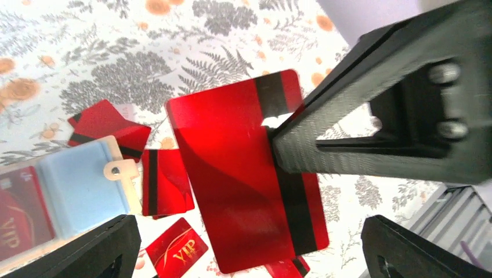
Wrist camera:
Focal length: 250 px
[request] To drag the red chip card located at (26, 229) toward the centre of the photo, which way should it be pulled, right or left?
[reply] Right.
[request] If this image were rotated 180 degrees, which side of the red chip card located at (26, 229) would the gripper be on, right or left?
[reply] Left.
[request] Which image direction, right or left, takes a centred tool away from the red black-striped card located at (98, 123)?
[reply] Right.
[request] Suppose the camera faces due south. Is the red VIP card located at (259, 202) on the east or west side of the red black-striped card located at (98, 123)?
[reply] West.
